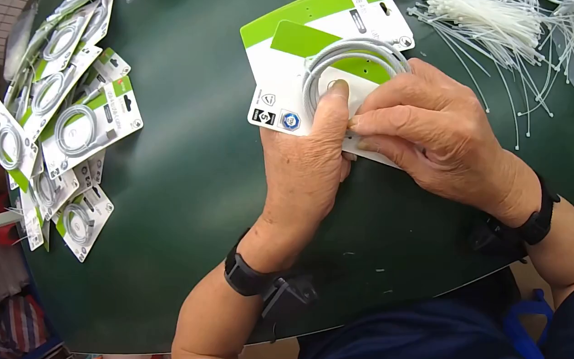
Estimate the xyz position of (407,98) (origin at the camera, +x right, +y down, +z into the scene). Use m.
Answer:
(0.081, -0.056, 0.174)

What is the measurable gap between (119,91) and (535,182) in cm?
53.3

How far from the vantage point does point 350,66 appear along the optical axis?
229mm

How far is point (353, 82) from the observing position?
0.730 feet

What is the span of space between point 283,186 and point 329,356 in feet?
0.642

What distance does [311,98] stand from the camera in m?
0.213

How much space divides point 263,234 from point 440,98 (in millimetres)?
173

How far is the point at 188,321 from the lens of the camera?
0.282 metres

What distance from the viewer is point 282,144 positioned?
0.214m

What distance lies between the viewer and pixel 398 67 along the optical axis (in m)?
0.188

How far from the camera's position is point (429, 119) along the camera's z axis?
6.37 inches

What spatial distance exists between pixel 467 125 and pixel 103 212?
1.669ft

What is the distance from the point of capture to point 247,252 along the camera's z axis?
24.1 cm

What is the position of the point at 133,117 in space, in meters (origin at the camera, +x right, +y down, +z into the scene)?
(-0.230, -0.097, 0.372)

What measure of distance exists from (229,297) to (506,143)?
350mm

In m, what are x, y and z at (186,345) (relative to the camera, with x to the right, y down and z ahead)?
(-0.124, 0.193, 0.278)

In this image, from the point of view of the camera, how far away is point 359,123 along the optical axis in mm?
200
